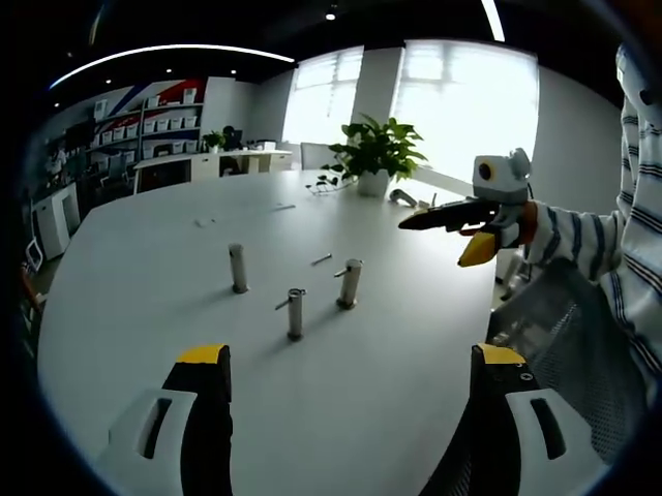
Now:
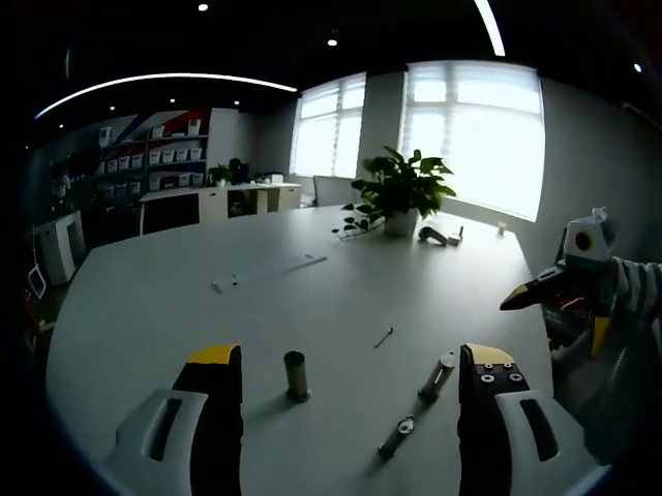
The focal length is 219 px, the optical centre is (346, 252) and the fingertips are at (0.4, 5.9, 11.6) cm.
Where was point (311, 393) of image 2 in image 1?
[249, 289]
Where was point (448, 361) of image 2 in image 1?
[354, 263]
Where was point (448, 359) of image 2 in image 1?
[354, 262]
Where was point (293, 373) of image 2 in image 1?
[234, 260]
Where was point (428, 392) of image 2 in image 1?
[343, 298]
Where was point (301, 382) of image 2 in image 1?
[240, 273]
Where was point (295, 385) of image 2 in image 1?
[235, 274]
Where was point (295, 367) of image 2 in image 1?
[235, 256]
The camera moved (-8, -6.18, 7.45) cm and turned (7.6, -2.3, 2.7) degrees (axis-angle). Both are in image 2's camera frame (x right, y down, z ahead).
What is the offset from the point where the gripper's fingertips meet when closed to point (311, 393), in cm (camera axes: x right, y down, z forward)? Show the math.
Same point in image 1: (249, 289)
Lens distortion: too large to triangulate
Estimated depth ≈ 20.5 cm
Right of the camera ≈ -3.8 cm
Down from the camera ≈ 15.6 cm
From the fingertips = (right, down, depth) - fingertips = (-3.8, 15.6, 20.5) - (0.4, 5.9, 11.6) = (-4.2, 9.7, 8.9) cm
Would the fingertips close on that exact spot? no
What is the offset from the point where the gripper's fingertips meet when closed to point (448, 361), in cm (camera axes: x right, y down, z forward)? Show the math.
Same point in image 1: (354, 263)
Lens distortion: too large to triangulate
Estimated depth ≈ 18.4 cm
Right of the camera ≈ 10.3 cm
Down from the camera ≈ 11.0 cm
From the fingertips = (right, down, depth) - fingertips = (10.3, 11.0, 18.4) - (0.4, 5.9, 11.6) = (9.9, 5.1, 6.8) cm
Would the fingertips close on that exact spot? no
